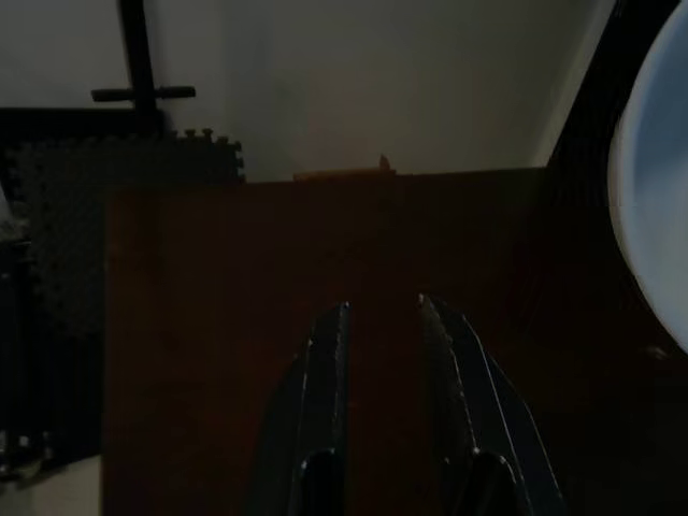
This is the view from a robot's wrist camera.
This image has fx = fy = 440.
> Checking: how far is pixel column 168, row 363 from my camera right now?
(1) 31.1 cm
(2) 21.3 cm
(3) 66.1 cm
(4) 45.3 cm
1
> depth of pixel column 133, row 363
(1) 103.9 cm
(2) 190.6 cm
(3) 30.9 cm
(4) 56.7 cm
3
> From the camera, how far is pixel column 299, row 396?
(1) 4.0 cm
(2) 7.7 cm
2
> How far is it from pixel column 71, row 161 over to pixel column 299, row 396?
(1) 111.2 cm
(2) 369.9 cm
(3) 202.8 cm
1
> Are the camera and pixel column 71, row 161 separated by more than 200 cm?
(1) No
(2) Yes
1
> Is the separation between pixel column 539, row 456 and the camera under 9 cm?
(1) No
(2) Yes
2
